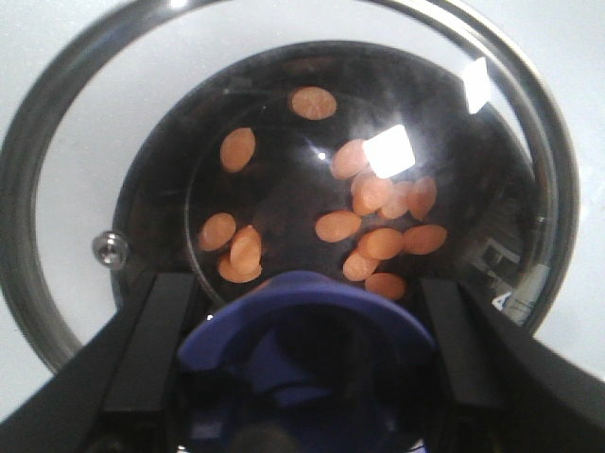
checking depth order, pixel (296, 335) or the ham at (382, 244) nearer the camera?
Pixel (296, 335)

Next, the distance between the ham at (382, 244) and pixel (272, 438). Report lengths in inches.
7.8in

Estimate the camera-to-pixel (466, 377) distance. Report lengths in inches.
3.3in

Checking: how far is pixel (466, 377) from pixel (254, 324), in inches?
1.6in

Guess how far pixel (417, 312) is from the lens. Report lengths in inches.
4.2in

